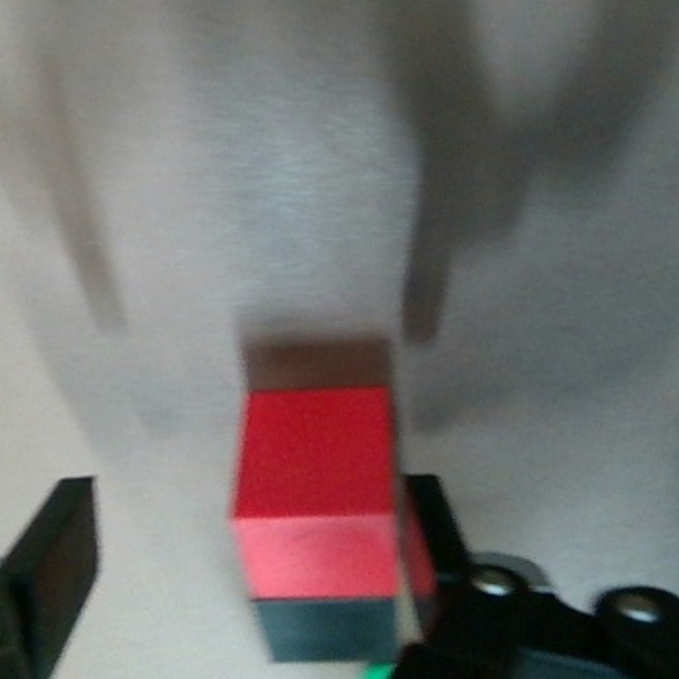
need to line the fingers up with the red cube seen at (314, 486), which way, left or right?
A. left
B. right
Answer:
B
